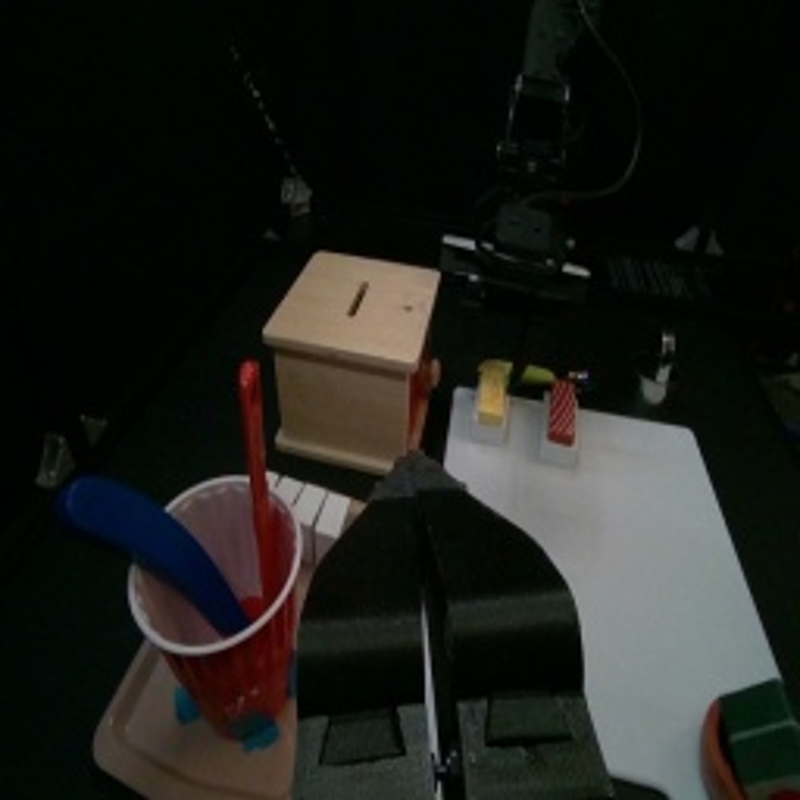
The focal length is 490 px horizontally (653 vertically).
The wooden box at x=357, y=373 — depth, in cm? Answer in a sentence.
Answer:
From the viewpoint of this photo, the wooden box at x=357, y=373 is 46.1 cm away.
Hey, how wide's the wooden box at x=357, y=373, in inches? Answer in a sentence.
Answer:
The wooden box at x=357, y=373 is approximately 6.7 in in width.
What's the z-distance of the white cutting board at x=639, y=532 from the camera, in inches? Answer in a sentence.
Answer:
The camera sees the white cutting board at x=639, y=532 at a depth of 17.8 in.
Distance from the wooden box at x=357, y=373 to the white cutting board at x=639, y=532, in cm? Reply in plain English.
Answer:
Straight-line distance, the white cutting board at x=639, y=532 to the wooden box at x=357, y=373: 28.4 cm.
